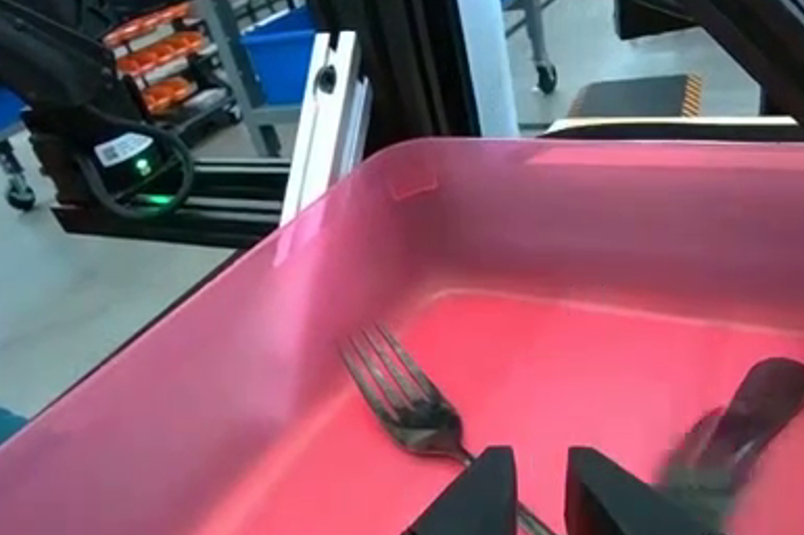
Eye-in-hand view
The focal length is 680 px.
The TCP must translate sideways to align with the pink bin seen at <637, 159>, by 4.7 centimeters right.
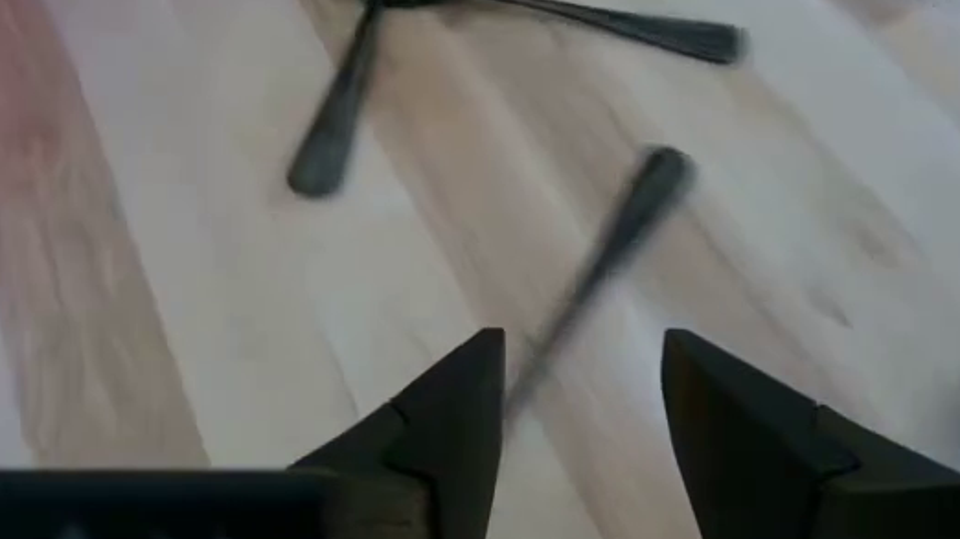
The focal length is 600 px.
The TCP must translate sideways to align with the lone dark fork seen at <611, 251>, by 1.8 centimeters right.
